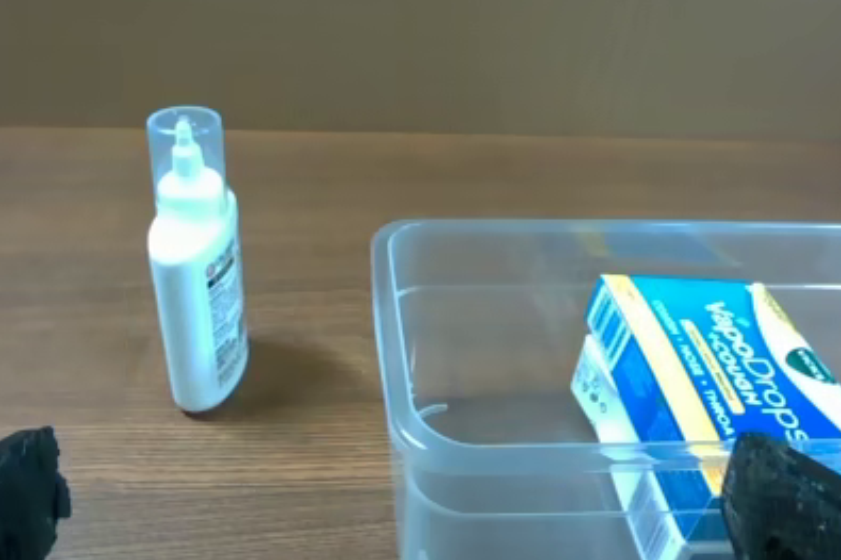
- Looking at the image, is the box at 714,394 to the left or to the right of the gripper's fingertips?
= right
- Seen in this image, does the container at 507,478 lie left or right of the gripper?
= right
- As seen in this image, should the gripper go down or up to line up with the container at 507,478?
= down
